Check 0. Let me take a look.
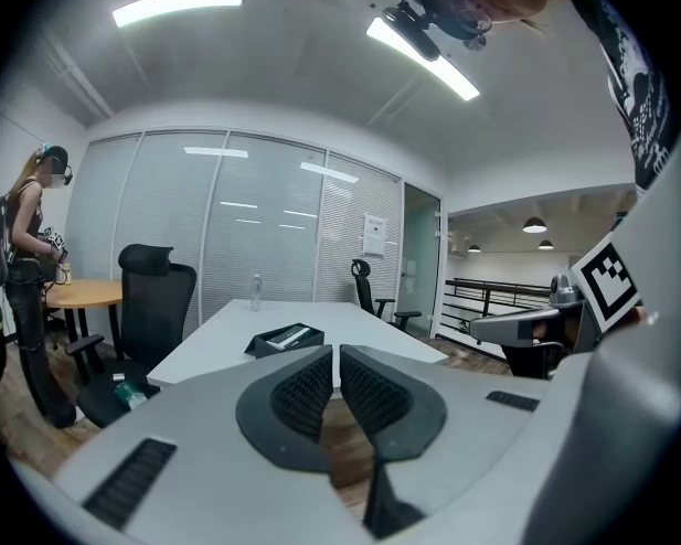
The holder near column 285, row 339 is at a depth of 0.46m.
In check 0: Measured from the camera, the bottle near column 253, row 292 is 0.93m away.
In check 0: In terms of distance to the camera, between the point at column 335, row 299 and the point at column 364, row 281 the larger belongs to the point at column 335, row 299.
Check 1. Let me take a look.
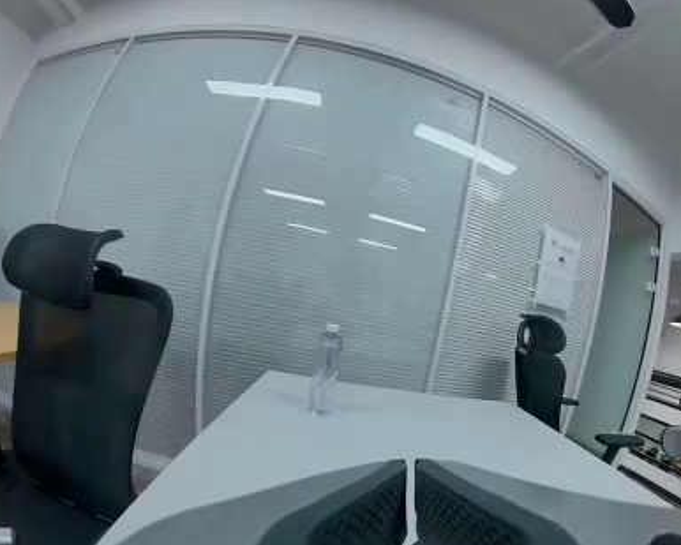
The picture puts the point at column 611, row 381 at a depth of 1.25m.
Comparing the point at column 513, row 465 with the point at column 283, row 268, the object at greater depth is the point at column 283, row 268.
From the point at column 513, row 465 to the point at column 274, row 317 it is 1.05m.
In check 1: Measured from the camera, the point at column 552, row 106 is 1.34m away.
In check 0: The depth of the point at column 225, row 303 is 1.32m.
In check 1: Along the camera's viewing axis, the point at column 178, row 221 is 1.20m out.
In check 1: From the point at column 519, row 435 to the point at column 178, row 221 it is 1.58m.
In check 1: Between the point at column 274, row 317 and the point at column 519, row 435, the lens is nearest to the point at column 519, row 435.
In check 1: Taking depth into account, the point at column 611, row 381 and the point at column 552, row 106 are 2.10m apart.
